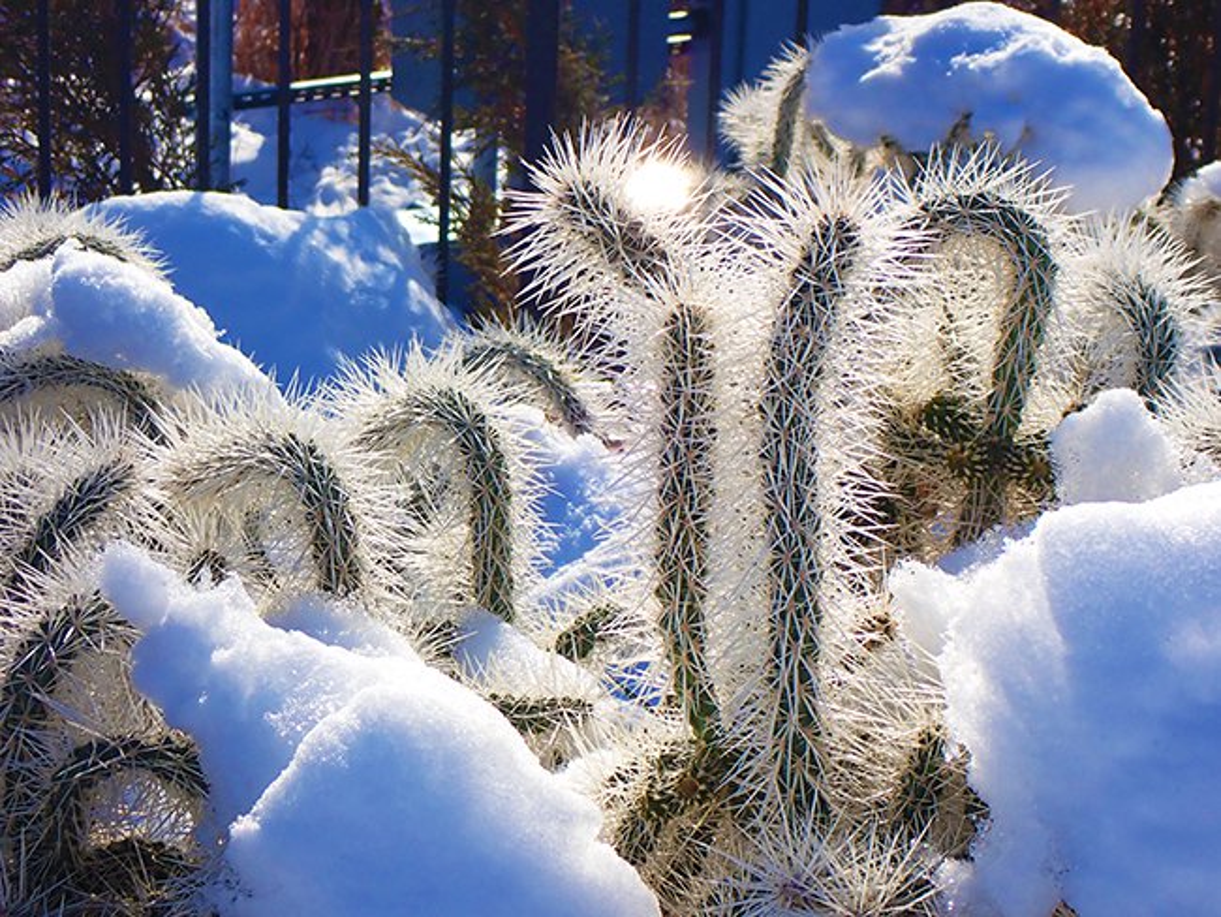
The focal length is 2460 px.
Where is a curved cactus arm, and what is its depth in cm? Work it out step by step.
Pixel: (1024, 309)
Endpoints: (990, 147), (1002, 519)
Span in the image = √((1002 − 990)² + (519 − 147)²) = 372 px
Actual span ≈ 18.8 cm
Depth = focal length × actual span ÷ span in the image = 2460 × 18.8 ÷ 372 = 124.3 cm
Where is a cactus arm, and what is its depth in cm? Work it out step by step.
Pixel: (688, 512)
Endpoints: (684, 305), (695, 737)
Span in the image = √((695 − 684)² + (737 − 305)²) = 432 px
Actual span ≈ 19.1 cm
Depth = focal length × actual span ÷ span in the image = 2460 × 19.1 ÷ 432 = 108.8 cm
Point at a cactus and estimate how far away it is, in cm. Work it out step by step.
Pixel: (461, 459)
Endpoints: (384, 357), (515, 615)
Span in the image = √((515 − 384)² + (615 − 357)²) = 289 px
Actual span ≈ 14.8 cm
Depth = focal length × actual span ÷ span in the image = 2460 × 14.8 ÷ 289 = 126.0 cm
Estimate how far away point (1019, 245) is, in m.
1.22
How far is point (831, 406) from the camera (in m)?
1.06
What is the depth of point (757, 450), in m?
1.05
